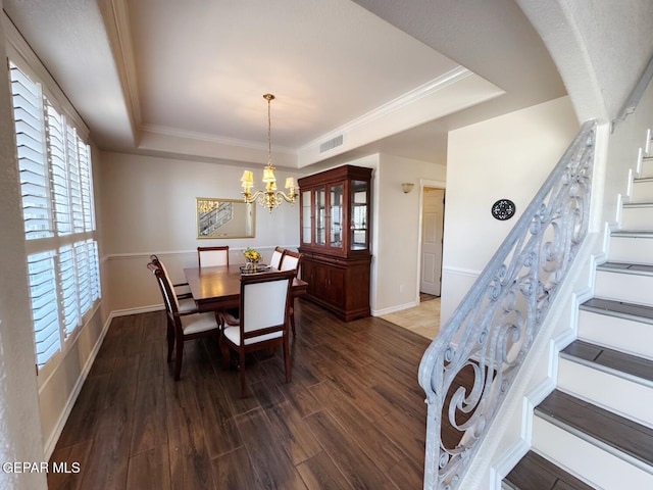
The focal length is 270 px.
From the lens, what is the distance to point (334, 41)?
1.97m

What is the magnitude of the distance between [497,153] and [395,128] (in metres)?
1.06

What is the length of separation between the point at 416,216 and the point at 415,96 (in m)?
2.04

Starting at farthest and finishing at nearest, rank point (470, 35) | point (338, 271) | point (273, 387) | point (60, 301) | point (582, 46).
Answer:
point (338, 271), point (273, 387), point (60, 301), point (470, 35), point (582, 46)

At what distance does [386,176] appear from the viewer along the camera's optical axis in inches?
156

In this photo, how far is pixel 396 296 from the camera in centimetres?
432

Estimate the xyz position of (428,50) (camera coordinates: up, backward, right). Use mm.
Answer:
(1477, -2039, 771)

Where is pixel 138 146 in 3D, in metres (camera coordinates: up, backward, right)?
(1.34, -3.66, -2.56)

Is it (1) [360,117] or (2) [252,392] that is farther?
(1) [360,117]

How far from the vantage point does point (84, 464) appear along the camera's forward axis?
1599mm

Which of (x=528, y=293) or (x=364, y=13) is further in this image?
(x=364, y=13)

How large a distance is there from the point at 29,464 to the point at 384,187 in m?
3.90

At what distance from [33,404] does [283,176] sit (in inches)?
193

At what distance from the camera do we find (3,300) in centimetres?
62

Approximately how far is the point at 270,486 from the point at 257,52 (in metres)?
2.91

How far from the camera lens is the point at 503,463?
109 centimetres

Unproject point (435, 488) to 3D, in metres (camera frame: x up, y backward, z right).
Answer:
(-0.84, -0.93, 0.38)

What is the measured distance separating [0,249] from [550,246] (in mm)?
2038

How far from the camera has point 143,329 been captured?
3561 millimetres

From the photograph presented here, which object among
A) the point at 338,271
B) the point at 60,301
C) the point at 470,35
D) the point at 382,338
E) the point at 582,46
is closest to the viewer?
the point at 582,46

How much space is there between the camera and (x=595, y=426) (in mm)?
1065

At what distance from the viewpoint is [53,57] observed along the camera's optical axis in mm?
1657

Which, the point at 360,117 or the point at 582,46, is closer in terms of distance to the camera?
the point at 582,46
